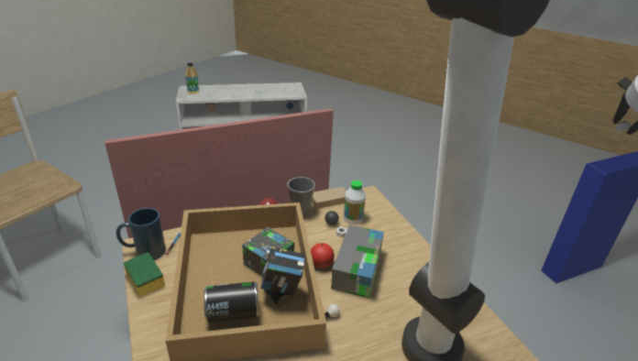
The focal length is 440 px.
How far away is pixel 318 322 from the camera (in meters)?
0.86

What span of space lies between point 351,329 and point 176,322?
14.08 inches

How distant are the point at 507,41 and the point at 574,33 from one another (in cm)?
12.5

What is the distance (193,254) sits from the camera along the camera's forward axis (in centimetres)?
110.7

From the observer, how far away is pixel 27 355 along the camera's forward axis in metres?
1.88

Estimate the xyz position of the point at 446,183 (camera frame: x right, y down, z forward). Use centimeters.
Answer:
(18.1, 0.5, 62.9)

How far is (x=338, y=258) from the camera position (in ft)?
3.36

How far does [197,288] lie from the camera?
101.4 cm

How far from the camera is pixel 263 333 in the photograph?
844 millimetres

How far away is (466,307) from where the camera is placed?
76.7 cm

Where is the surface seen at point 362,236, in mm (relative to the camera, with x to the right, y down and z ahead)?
(107, 139, 1092)

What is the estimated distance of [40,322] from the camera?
2022 millimetres

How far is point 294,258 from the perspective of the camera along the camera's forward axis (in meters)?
0.95

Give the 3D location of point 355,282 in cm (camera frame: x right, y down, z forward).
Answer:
(8.1, 23.0, 99.8)

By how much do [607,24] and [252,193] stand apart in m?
1.30

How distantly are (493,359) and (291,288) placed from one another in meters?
0.43
